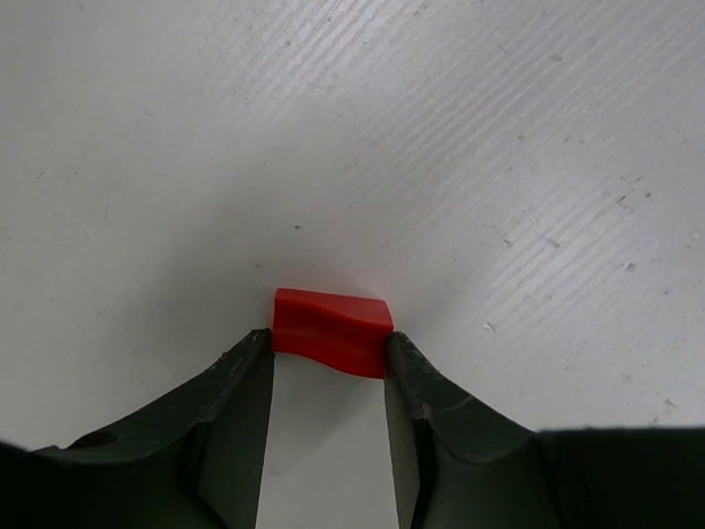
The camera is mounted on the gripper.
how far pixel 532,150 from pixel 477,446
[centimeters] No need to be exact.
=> Approximately 10 cm
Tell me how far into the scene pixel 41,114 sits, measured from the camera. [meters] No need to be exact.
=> Approximately 0.13 m
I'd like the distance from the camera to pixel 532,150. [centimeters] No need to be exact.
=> Approximately 14 cm
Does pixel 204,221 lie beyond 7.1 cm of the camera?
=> Yes
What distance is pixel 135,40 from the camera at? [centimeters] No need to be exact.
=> Approximately 13 cm
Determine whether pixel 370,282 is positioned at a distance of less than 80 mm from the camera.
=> No
